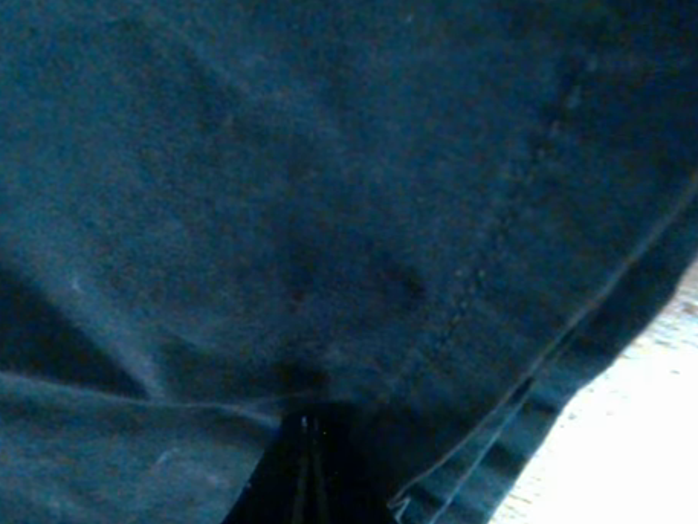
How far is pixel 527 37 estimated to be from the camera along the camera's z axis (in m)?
0.06

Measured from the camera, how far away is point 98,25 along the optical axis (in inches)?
2.56

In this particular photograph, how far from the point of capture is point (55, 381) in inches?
3.64

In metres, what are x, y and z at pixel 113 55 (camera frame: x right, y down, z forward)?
(-0.033, -0.029, 0.066)

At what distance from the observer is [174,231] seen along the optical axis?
0.251 feet

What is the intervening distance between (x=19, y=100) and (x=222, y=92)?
0.03 metres

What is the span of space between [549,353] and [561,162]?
0.093 ft

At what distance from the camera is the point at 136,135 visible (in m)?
0.07

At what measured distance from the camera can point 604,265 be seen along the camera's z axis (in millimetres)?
70

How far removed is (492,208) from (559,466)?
0.05 metres

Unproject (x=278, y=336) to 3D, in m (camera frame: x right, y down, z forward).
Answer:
(-0.012, 0.013, 0.084)

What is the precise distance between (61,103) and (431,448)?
3.19 inches

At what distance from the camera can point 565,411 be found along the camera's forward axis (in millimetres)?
82

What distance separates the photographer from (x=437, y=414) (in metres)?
0.08

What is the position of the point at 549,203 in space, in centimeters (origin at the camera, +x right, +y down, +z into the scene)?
(2.7, -0.8, 7.0)

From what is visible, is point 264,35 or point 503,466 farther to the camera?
point 503,466

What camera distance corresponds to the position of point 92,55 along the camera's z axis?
0.219 ft

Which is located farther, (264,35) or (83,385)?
(83,385)

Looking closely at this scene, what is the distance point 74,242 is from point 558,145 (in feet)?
0.25
